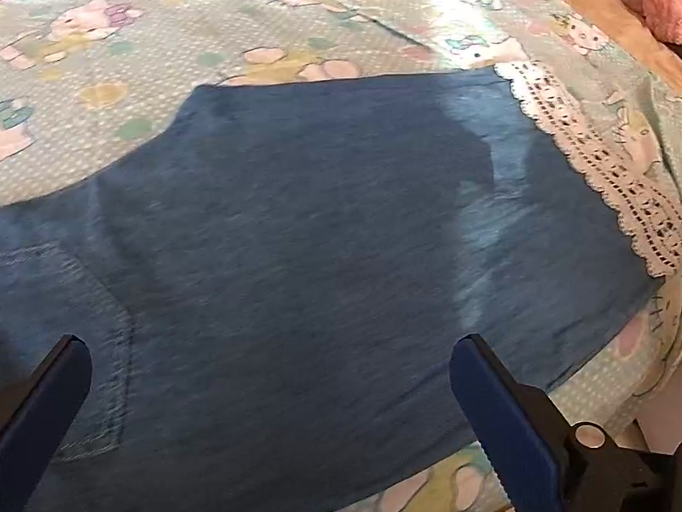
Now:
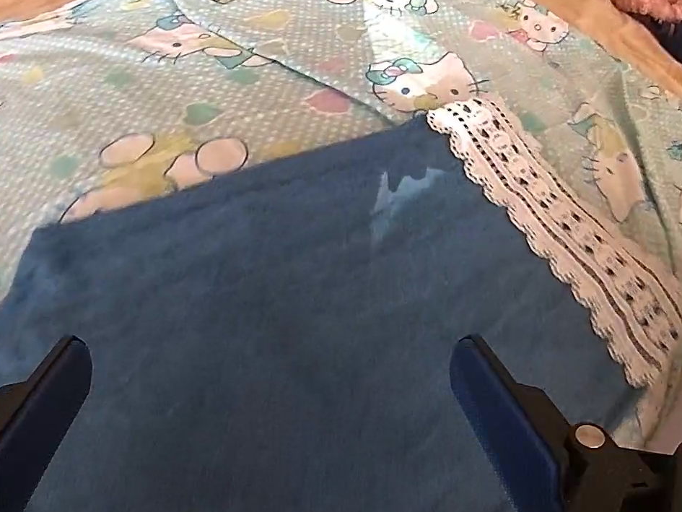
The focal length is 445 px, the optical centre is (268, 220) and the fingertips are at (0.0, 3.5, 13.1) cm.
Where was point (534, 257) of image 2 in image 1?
[571, 170]
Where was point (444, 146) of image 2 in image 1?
[507, 89]
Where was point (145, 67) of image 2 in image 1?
[270, 8]
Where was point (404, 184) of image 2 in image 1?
[479, 108]
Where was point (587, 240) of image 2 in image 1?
[614, 168]
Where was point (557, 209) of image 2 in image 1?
[591, 145]
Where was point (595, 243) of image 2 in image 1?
[621, 171]
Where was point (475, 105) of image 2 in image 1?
[532, 66]
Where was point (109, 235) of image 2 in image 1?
[257, 99]
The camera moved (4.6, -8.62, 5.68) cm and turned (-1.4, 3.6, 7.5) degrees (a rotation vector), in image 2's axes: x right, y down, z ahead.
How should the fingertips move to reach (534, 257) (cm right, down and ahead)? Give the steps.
In image 1: (571, 170)
Lens distortion: too large to triangulate
Depth ≈ 20.6 cm
Right of the camera ≈ 14.2 cm
Down from the camera ≈ 2.0 cm
Offset = (right, down, depth) - fingertips = (14.2, 2.0, 20.6) - (0.0, 3.5, 13.1) = (14.2, -1.5, 7.5) cm
Between the fingers? no
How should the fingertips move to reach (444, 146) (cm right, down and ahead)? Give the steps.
In image 1: (507, 89)
Lens distortion: too large to triangulate
Depth ≈ 24.4 cm
Right of the camera ≈ 10.4 cm
Down from the camera ≈ -4.3 cm
Offset = (right, down, depth) - fingertips = (10.4, -4.3, 24.4) - (0.0, 3.5, 13.1) = (10.4, -7.8, 11.3) cm
Between the fingers? no
